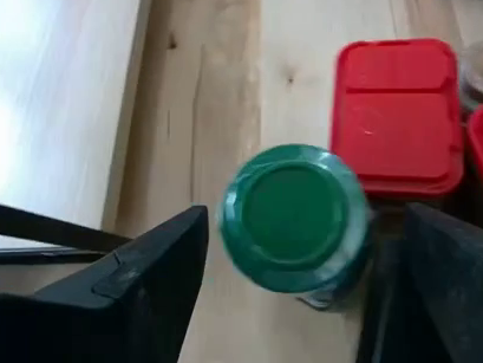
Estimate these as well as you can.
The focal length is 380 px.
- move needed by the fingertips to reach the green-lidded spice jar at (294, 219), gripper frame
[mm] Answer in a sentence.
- Relative to the gripper's fingertips, the green-lidded spice jar at (294, 219) is positioned 5 mm to the left, 6 mm up and 9 mm back.
